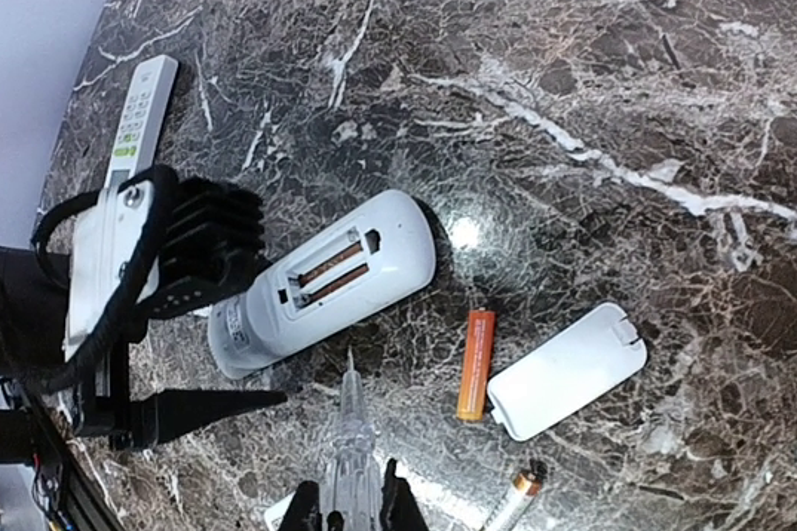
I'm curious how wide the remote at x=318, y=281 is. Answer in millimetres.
43 mm
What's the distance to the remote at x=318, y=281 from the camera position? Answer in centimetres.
23.0 cm.
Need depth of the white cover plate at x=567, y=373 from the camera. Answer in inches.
Roughly 6.6 in from the viewpoint.
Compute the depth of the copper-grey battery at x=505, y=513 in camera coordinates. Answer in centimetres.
The copper-grey battery at x=505, y=513 sits about 16.8 cm away.
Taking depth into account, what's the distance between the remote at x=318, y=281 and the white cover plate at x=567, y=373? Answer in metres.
Roughly 0.115 m in a straight line.
